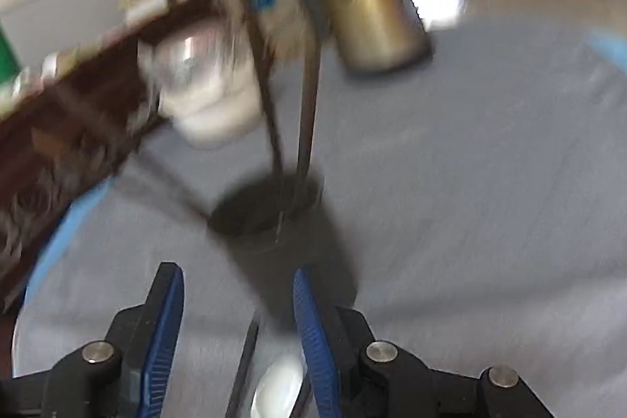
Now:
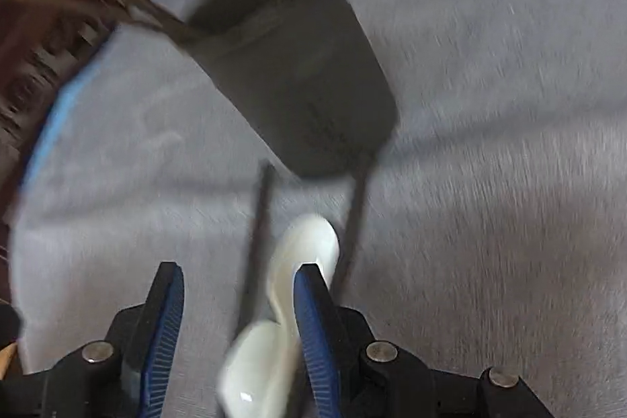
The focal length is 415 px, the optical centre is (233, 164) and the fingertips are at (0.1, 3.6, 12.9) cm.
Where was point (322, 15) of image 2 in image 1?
[315, 233]
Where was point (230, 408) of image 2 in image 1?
out of view
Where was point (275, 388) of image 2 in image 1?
out of view
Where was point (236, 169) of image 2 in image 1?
[230, 313]
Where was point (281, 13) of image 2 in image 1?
[284, 235]
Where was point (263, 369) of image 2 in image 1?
out of view
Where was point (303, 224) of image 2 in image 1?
[281, 364]
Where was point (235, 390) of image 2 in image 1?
out of view
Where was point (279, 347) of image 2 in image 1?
out of view
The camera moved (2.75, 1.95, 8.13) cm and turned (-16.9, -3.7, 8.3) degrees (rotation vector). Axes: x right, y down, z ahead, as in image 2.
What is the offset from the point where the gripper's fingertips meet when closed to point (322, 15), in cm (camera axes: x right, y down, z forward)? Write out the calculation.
In image 1: (315, 233)
Lens distortion: too large to triangulate
Depth by eye ≈ 15.7 cm
Right of the camera ≈ 3.6 cm
Down from the camera ≈ -6.0 cm
From the fingertips = (right, down, depth) - fingertips = (3.6, -6.0, 15.7) - (0.1, 3.6, 12.9) = (3.5, -9.6, 2.8) cm
Between the fingers? no
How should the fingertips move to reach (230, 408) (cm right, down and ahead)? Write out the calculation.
In image 1: out of view, so can't triangulate
Depth by eye ≈ 15.8 cm
Right of the camera ≈ -0.2 cm
Down from the camera ≈ 10.6 cm
From the fingertips = (right, down, depth) - fingertips = (-0.2, 10.6, 15.8) - (0.1, 3.6, 12.9) = (-0.3, 7.0, 2.9) cm
Between the fingers? no
